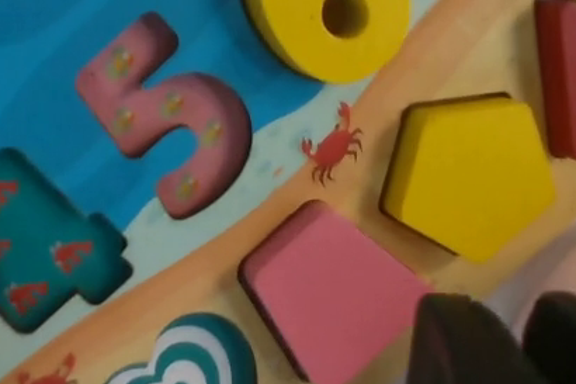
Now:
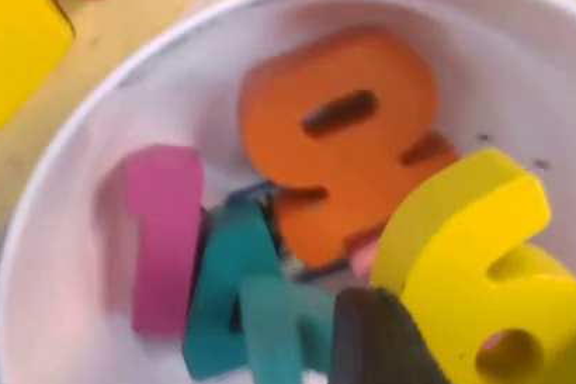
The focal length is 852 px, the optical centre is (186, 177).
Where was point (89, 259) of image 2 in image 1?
hidden
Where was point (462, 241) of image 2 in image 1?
out of view
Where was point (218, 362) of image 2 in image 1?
out of view
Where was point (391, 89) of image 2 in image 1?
out of view
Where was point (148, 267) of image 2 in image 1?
out of view
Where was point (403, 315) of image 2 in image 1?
on the gripper
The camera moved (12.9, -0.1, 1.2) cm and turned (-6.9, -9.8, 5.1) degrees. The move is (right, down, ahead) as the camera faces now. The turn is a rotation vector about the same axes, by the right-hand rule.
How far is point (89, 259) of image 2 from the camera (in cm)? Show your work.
In image 1: hidden, so can't triangulate
Depth: about 17.3 cm
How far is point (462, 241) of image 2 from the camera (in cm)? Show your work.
In image 1: out of view, so can't triangulate
Depth: about 11.2 cm
